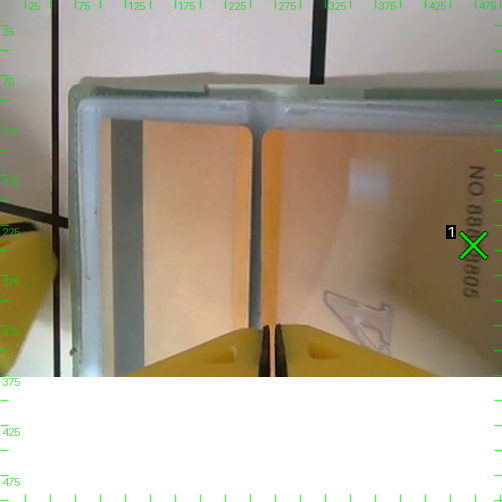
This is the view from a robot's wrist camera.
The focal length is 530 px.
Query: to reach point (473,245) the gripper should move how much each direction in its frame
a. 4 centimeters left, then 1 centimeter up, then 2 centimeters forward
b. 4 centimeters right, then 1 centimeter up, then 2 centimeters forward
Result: b. 4 centimeters right, then 1 centimeter up, then 2 centimeters forward
